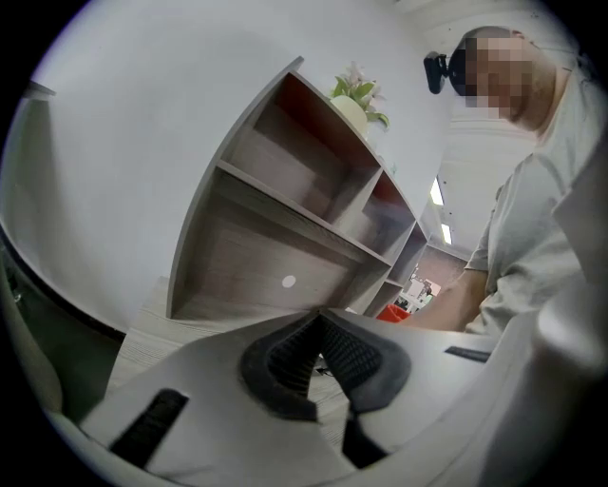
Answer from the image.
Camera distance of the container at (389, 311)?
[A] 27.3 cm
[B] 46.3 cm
B

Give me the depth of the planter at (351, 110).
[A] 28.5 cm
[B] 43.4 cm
A

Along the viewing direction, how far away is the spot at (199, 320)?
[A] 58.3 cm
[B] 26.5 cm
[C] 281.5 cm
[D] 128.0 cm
B

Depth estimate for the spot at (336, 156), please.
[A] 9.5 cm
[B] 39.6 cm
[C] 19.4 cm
B

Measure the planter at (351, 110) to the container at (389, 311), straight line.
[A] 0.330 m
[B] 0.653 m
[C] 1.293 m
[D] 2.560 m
B

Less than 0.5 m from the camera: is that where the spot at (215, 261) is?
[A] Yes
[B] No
A

